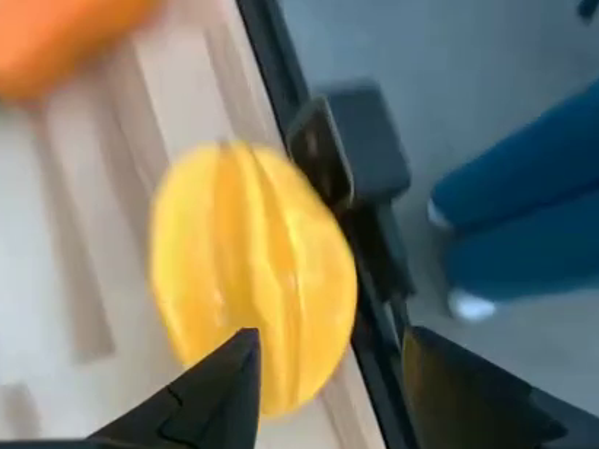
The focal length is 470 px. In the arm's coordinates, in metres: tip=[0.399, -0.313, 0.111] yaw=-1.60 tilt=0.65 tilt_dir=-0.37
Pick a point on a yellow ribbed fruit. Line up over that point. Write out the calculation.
Yellow ribbed fruit: pixel (252, 277)
Spot straight below the gripper: (283, 363)
Offset right in the picture ≈ -0.012 m
Offset up in the picture ≈ 0.028 m
Picture right, in the arm's axes = (cos(yaw), sin(yaw)) = (cos(-1.60), sin(-1.60)) = (-0.029, -1.000)
Picture up, in the arm's axes = (-sin(yaw), cos(yaw)) = (1.000, -0.029)
Move = offset right · picture right + offset up · picture up = -0.012 · (-0.029, -1.000) + 0.028 · (1.000, -0.029) = (0.028, 0.011) m
Goal = tip + move = (0.399, -0.313) + (0.028, 0.011) = (0.427, -0.302) m
Distance to move = √(0.028² + 0.011²) = 0.030 m
Lined up already (within 0.02 m)? 0.030 ≥ 0.02, so no
